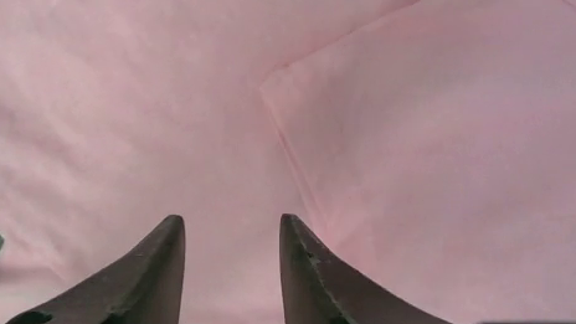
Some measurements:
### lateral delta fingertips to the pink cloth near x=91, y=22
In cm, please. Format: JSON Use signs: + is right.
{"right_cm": -6.4}

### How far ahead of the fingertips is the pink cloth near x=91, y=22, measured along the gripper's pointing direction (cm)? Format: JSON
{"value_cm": 10.5}

